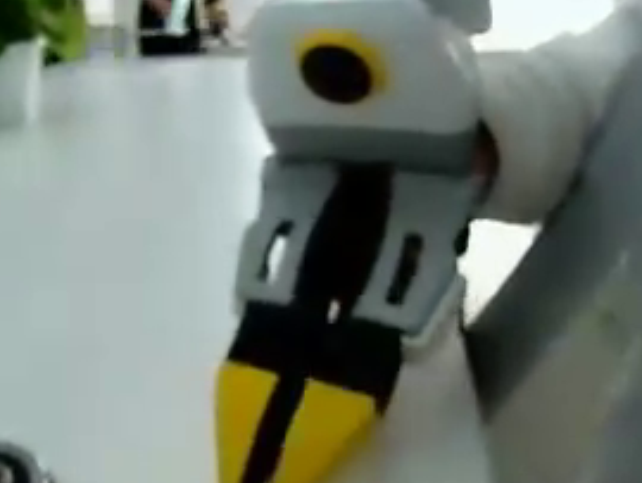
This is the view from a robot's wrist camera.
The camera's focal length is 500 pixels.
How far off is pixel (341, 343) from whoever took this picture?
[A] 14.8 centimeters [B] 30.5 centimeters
[A] 14.8 centimeters
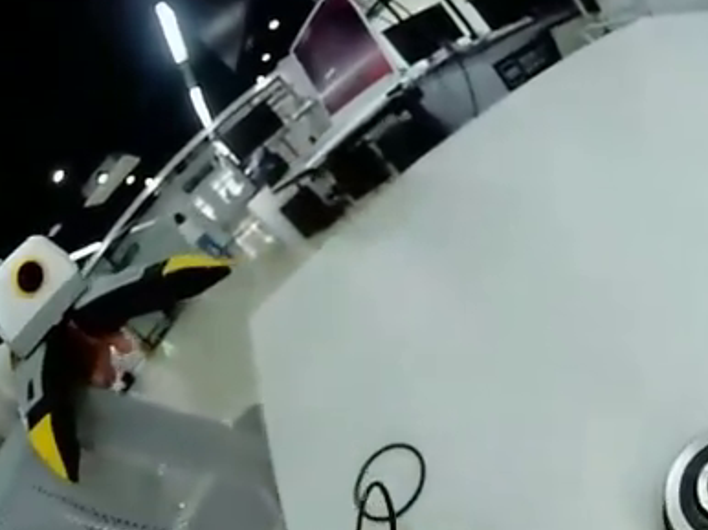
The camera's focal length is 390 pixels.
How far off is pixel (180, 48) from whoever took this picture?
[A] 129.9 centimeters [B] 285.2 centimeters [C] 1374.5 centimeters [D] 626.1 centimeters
[B] 285.2 centimeters
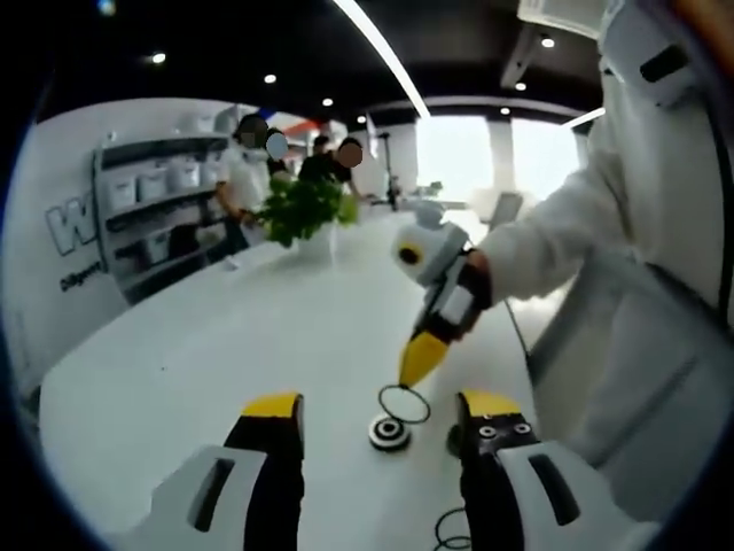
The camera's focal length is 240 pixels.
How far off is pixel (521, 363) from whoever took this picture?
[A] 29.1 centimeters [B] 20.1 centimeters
[A] 29.1 centimeters
